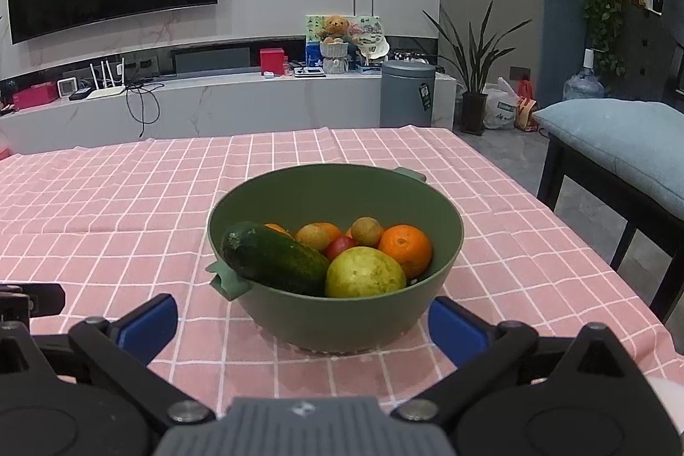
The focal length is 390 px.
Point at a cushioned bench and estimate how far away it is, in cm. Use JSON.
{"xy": [638, 156], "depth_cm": 40.9}
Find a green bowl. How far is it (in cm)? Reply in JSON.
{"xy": [442, 219], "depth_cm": 31.0}
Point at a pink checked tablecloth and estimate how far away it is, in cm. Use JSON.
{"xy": [100, 219], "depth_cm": 45.0}
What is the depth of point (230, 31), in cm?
187.2
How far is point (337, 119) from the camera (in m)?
1.885
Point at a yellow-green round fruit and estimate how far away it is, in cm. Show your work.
Position in the image: (364, 274)
Endpoints: (326, 272), (403, 272)
Size in pixels = 403 − 326 = 77 px
True size ≈ 5.6 cm
Depth = focal length × true size / size in pixels = 390 × 5.6 / 77 = 28.4 cm
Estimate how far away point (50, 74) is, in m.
1.827
